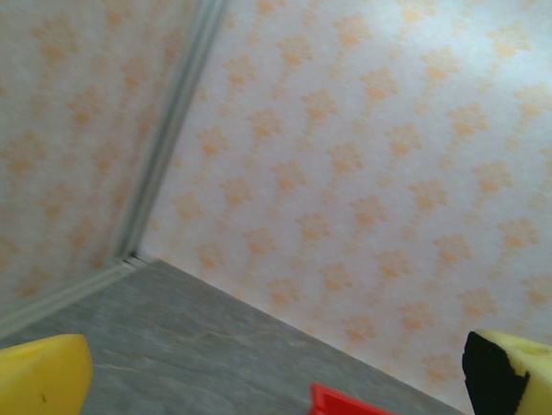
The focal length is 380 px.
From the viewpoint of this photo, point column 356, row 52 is 592mm away.
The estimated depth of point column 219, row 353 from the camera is 474mm.
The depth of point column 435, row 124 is 582mm.
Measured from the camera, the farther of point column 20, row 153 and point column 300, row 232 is point column 300, row 232.
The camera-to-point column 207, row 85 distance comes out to 642mm.
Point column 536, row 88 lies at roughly 550mm from the camera.
